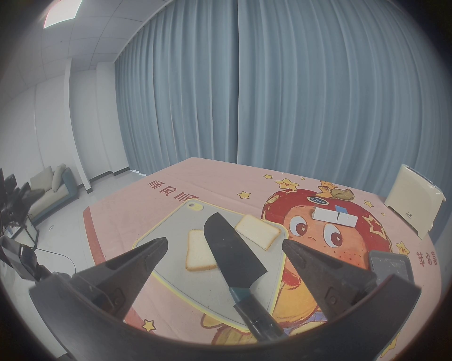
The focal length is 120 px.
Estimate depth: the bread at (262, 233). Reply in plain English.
The camera sees the bread at (262, 233) at a depth of 0.214 m.
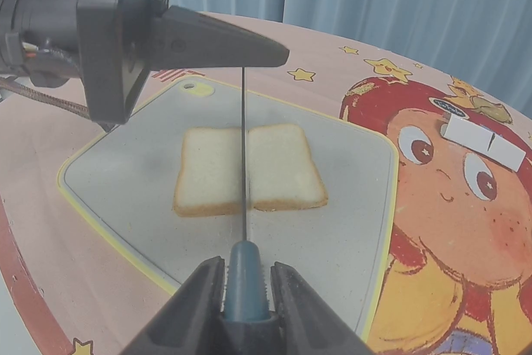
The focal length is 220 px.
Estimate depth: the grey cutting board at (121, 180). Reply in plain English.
The camera sees the grey cutting board at (121, 180) at a depth of 0.162 m.
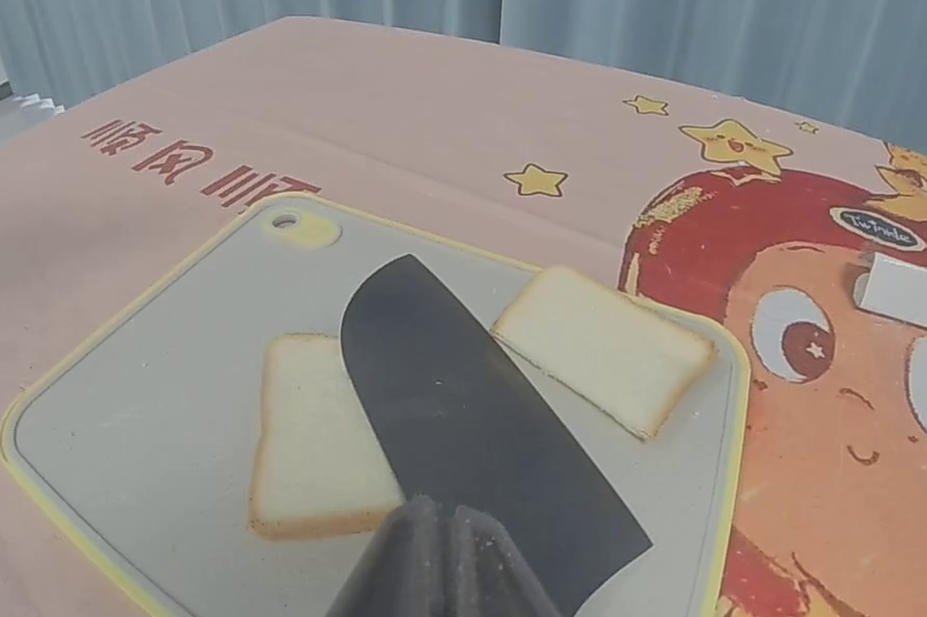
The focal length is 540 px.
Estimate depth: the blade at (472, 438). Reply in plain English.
The camera sees the blade at (472, 438) at a depth of 0.173 m.
